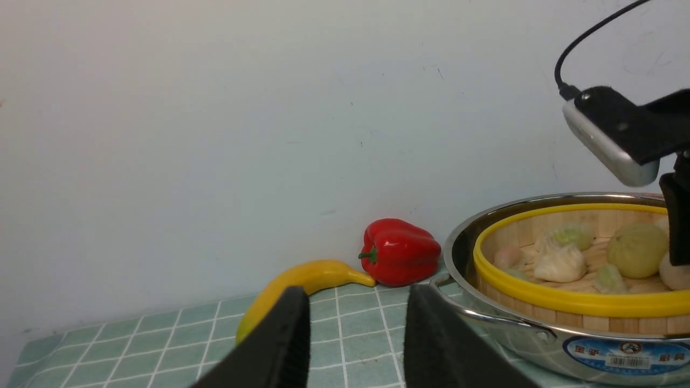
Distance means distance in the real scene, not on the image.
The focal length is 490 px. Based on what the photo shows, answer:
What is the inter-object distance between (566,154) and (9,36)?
2.126ft

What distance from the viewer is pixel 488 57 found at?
21.84 inches

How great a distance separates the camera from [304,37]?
52.9cm

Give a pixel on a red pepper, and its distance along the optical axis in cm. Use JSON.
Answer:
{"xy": [399, 250], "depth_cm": 56.8}

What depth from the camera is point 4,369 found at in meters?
0.607

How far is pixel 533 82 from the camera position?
571 mm

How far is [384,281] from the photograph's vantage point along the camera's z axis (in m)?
0.593

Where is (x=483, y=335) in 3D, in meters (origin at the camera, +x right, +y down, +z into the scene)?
(0.130, 0.128, 0.461)

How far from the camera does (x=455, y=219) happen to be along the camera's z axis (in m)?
0.639

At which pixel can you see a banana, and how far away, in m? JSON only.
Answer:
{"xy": [302, 278], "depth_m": 0.605}

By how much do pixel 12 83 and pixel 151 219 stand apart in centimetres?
20.7

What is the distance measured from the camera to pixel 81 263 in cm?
62.1

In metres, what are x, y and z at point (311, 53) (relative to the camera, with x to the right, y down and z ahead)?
(-0.038, -0.162, 0.537)

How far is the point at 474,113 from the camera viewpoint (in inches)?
22.85

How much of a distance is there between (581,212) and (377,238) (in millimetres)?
232

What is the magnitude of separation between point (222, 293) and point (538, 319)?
0.427 metres
